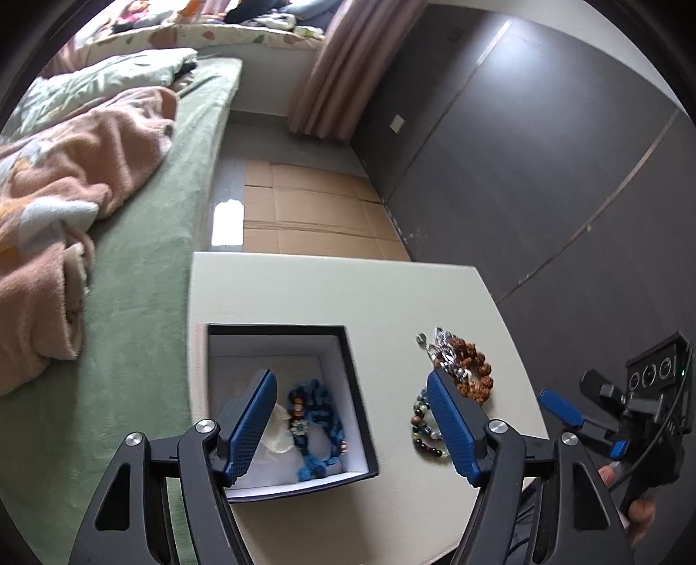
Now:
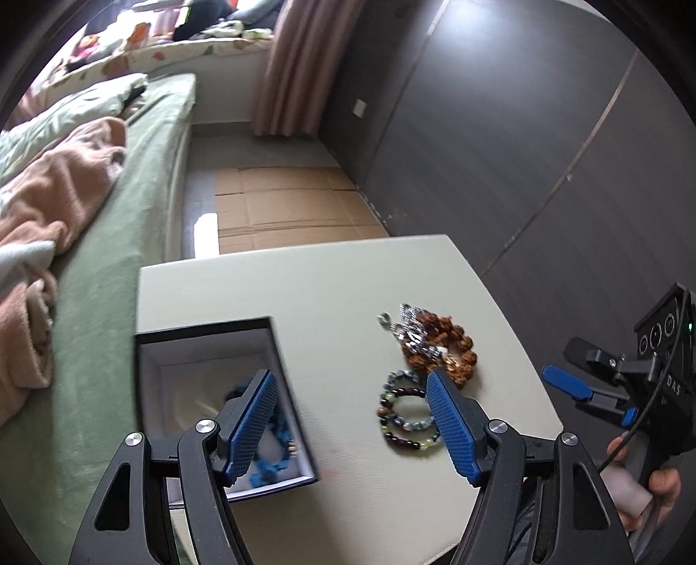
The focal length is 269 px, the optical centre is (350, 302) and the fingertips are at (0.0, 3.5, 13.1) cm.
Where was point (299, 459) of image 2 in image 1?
[347, 457]
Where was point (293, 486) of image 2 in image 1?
[341, 483]
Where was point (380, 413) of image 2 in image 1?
[414, 421]
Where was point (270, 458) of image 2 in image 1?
[319, 454]
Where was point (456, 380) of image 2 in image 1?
[475, 400]
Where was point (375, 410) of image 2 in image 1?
[410, 419]
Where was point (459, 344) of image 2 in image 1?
[480, 369]
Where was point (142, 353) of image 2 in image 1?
[210, 342]
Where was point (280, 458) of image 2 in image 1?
[329, 454]
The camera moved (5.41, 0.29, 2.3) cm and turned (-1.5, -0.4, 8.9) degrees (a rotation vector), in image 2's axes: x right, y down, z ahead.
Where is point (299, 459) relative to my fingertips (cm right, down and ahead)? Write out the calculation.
Same point in image 1: (347, 457)
Lens distortion: too large to triangulate
Depth ~ 16.5 cm
Right of the camera ~ -3.6 cm
Down from the camera ~ 11.2 cm
From the fingertips = (right, down, depth) - fingertips = (-3.6, 11.2, 16.5) - (0.0, 3.5, 13.1) = (-3.6, 7.7, 3.4) cm
Between the fingers? no
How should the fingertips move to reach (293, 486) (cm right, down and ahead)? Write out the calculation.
Same point in image 1: (341, 483)
Lens distortion: too large to triangulate
Depth ~ 12.3 cm
Right of the camera ~ -3.2 cm
Down from the camera ~ 10.4 cm
From the fingertips = (right, down, depth) - fingertips = (-3.2, 10.4, 12.3) - (0.0, 3.5, 13.1) = (-3.2, 6.9, -0.8) cm
Between the fingers? no
